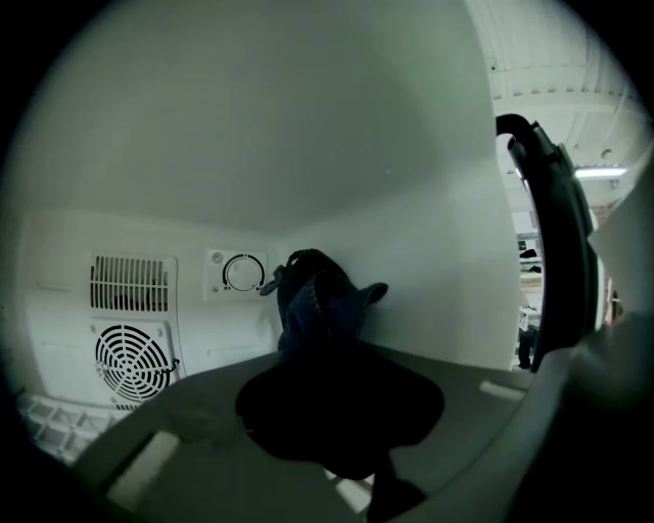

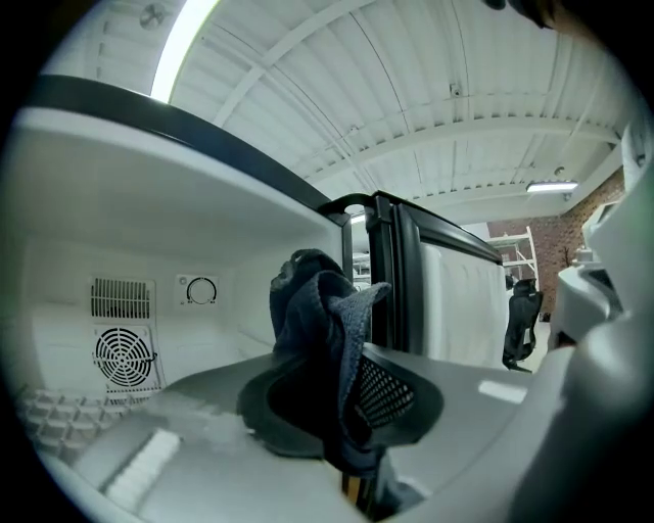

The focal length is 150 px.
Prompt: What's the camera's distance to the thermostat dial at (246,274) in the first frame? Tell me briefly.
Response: It's 15.4 cm away.

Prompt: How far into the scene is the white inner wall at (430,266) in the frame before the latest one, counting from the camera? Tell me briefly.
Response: Looks like 7.5 cm.

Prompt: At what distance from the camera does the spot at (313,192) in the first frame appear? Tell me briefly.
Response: Around 9.1 cm.

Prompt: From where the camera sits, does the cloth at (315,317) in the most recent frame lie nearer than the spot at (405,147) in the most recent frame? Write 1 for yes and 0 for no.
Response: 1

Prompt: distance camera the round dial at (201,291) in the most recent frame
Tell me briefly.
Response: That's 19.2 cm.

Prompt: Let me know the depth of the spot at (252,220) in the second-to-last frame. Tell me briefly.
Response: That's 12.8 cm.

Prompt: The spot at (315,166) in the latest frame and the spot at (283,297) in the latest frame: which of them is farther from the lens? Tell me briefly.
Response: The spot at (315,166) in the latest frame is the more distant one.

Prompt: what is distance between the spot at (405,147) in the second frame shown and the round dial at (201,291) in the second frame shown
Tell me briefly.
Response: Close to 218.6 cm.

